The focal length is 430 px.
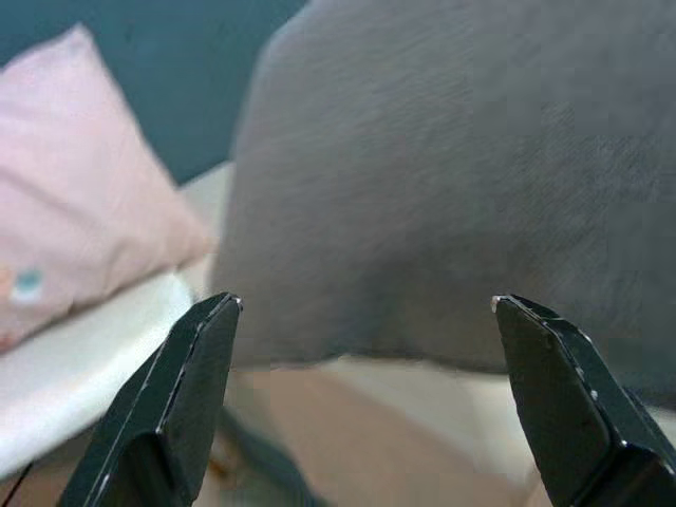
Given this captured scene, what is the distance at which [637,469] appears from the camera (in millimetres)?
64

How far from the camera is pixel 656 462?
2.48 inches

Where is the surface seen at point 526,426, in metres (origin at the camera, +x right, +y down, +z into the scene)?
(0.041, 0.038, 0.094)

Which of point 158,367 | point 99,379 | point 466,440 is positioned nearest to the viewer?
point 158,367

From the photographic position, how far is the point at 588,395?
7.2 cm

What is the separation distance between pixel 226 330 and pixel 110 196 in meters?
0.59

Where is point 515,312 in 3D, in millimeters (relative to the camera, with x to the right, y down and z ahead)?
(41, 14, 102)

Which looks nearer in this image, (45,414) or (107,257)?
(45,414)

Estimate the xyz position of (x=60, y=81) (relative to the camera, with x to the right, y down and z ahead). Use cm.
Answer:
(-38.2, -23.2, 59.2)

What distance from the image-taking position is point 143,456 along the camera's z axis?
0.07 meters

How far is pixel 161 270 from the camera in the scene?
66.7 cm

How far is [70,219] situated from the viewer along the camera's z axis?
1.836ft

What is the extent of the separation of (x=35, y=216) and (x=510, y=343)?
0.60 m

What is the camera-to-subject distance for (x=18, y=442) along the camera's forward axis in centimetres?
45.3

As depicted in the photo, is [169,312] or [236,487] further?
[236,487]

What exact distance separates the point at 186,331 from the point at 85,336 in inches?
22.90

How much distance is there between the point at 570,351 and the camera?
7.9 centimetres

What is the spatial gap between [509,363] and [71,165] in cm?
62.7

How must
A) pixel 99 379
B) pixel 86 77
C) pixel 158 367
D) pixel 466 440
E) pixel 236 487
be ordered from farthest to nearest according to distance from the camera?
pixel 236 487 → pixel 86 77 → pixel 99 379 → pixel 466 440 → pixel 158 367

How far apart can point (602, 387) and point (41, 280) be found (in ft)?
2.07

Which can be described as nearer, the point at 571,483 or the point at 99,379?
the point at 571,483

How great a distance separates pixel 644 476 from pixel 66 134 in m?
0.68

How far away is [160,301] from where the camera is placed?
61.8 cm
